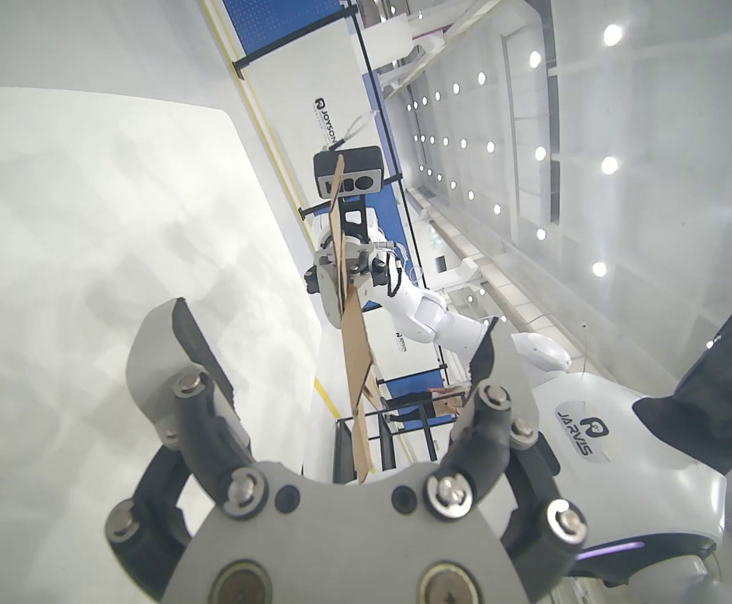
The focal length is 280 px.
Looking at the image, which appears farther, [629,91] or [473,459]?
[629,91]

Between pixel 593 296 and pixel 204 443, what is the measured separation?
5491 mm

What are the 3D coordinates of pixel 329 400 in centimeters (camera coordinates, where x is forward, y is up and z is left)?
(241.4, -82.5, 18.3)

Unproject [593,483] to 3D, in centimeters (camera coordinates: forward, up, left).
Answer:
(33.3, -23.2, -32.1)

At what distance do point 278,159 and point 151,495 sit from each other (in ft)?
10.612

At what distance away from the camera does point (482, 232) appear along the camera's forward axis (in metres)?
6.232

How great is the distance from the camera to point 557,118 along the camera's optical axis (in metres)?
3.645

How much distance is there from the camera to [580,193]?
146.68 inches

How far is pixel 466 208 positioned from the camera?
6491 millimetres

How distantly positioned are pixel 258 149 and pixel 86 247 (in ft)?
9.001

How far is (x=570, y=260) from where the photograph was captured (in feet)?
14.017

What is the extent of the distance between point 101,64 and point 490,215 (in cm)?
645.3

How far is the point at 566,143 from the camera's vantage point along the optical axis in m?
3.675

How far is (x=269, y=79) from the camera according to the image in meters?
2.443

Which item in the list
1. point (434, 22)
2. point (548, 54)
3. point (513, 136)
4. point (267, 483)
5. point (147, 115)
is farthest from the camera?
point (513, 136)

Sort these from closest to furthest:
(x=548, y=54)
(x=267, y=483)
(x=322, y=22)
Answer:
(x=267, y=483) < (x=322, y=22) < (x=548, y=54)

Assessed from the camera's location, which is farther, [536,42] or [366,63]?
[536,42]

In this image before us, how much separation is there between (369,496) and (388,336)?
3.907 meters

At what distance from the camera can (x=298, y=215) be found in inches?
122.35

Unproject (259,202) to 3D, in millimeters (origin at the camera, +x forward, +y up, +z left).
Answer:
(615, 237, 205)

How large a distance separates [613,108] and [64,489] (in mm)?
4930

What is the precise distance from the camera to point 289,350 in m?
0.577

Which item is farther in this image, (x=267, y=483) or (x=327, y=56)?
(x=327, y=56)
